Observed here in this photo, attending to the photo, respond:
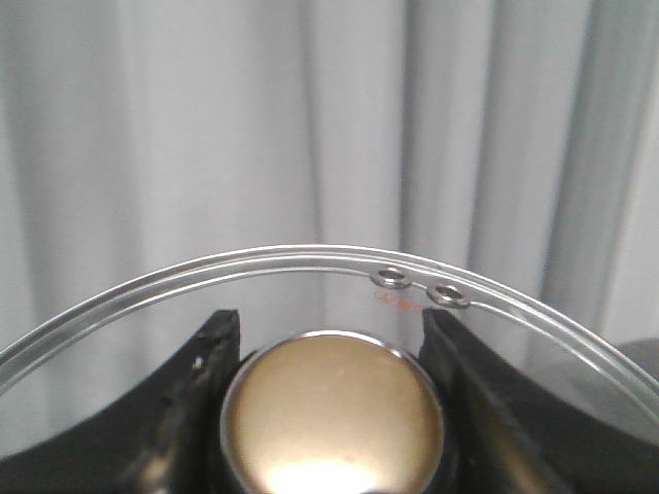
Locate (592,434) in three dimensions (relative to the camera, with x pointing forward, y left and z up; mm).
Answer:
(65, -33, -26)

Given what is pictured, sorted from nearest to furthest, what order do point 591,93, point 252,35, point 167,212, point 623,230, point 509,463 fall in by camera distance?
point 509,463, point 252,35, point 167,212, point 591,93, point 623,230

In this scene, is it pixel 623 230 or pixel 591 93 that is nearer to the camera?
pixel 591 93

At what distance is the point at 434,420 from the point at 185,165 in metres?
0.44

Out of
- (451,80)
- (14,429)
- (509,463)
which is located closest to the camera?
(509,463)

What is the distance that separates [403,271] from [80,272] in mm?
394

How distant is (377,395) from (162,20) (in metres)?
0.44

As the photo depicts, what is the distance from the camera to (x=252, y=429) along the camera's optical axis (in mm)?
87

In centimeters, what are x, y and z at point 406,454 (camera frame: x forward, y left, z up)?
(8.6, -1.3, -3.8)

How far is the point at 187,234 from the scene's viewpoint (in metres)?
0.51

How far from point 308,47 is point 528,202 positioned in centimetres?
35.5

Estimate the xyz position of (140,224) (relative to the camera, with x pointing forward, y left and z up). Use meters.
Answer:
(0.515, 0.192, 0.002)

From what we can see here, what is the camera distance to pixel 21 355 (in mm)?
175

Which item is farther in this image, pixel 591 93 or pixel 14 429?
pixel 591 93

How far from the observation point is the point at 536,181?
0.65 m

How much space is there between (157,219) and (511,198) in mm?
434

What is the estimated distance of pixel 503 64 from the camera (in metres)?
0.59

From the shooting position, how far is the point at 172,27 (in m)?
0.45

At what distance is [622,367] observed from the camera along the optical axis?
186mm

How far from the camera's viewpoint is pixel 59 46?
1.458ft

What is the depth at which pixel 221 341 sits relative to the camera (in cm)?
9.4

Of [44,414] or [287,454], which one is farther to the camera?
[44,414]

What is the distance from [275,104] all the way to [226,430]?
42.9 centimetres
